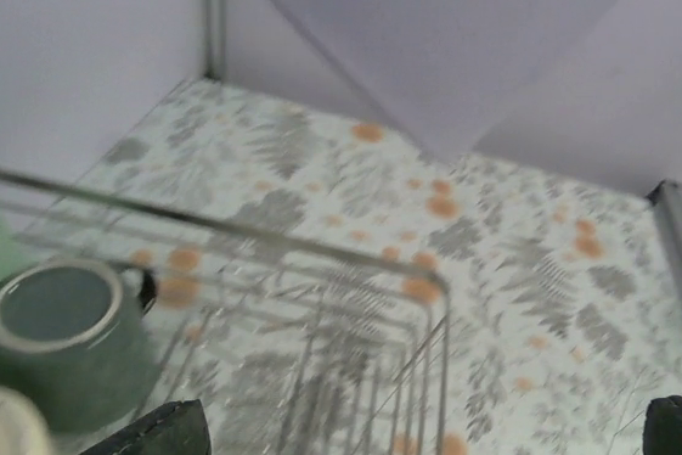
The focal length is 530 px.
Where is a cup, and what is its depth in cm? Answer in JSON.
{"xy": [65, 349], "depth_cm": 30.6}
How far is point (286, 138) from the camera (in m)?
0.702
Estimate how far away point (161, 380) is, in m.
0.425
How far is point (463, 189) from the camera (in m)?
0.708
